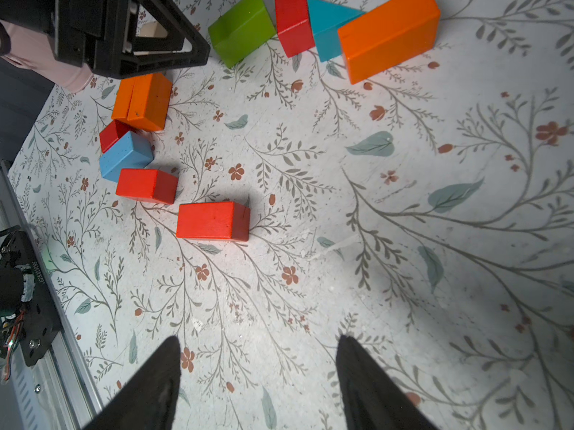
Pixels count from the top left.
In the actual world, the surface at (x=67, y=240) is how far from the surface at (x=77, y=174)? (Unit: centimetres) Answer in JSON.
=> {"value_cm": 9.2}
how far away is the surface at (x=194, y=99) from the camera in this shot
(Unit: centimetres) Answer in JSON.
=> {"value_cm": 27.2}
Can you measure the surface at (x=15, y=187) to the surface at (x=432, y=197)? (Unit: centimetres) Answer in JSON.
=> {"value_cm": 62.9}
How far into the scene is the surface at (x=432, y=197), counting from the camera? (Unit: centimetres) Answer in JSON.
=> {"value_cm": 17.7}
Along the optical axis, what's the offset from the surface at (x=347, y=161) to the surface at (x=15, y=187)? (Unit: centimetres) Answer in JSON.
=> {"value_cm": 19.3}
How far does the camera sit from the surface at (x=67, y=240)? (Unit: centimetres) Answer in JSON.
=> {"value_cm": 31.2}
Camera-wise, the surface at (x=77, y=174) or the surface at (x=519, y=68), which is closer? Answer in JSON.
=> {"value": "surface at (x=519, y=68)"}
Say how far the surface at (x=194, y=99) is from the surface at (x=519, y=68). (Unit: centimetres) Answer in JSON.
=> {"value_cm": 27.6}
